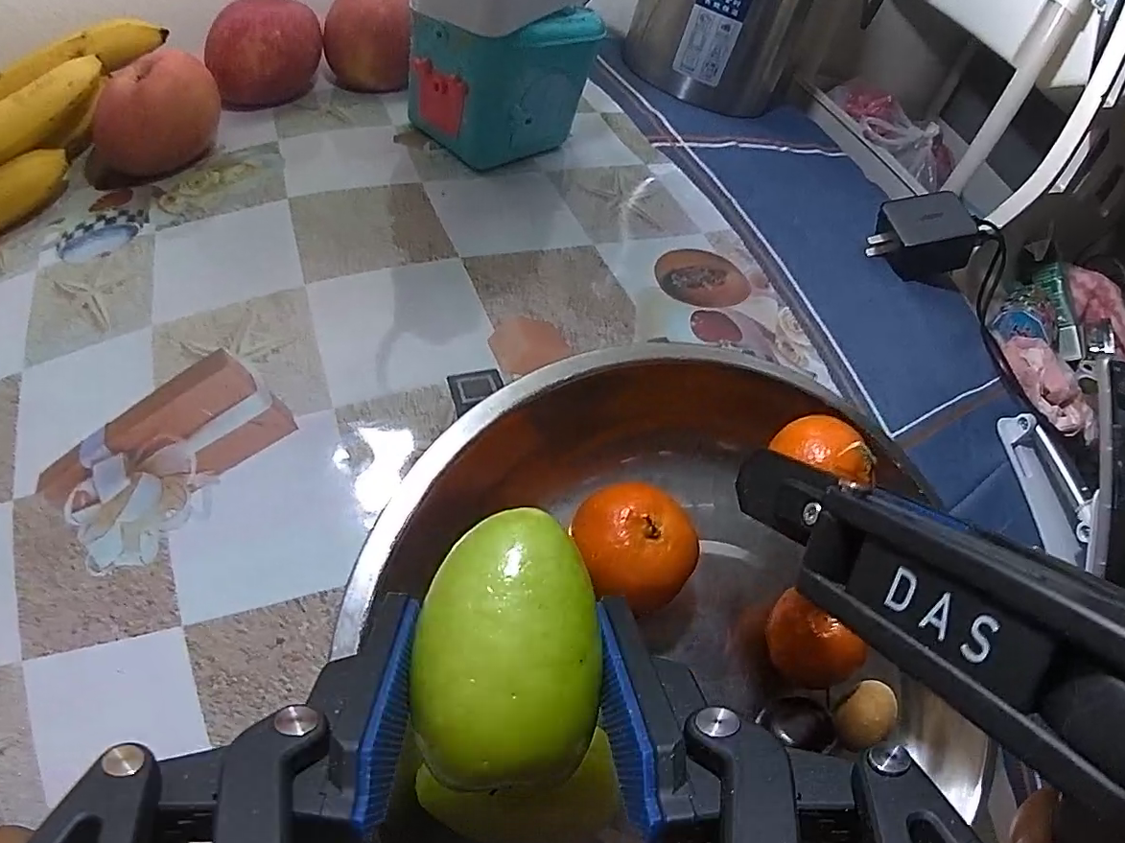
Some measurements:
<question>Set the gripper width for the green oval fruit at (506, 639): how wide is it?</question>
<answer>approximately 0.033 metres</answer>
<question>Depth to the orange at (640, 548), please.</question>
<answer>approximately 0.161 metres</answer>
<question>What's the z-distance of the teal box at (496, 102) from the camera?</question>
<answer>approximately 0.243 metres</answer>
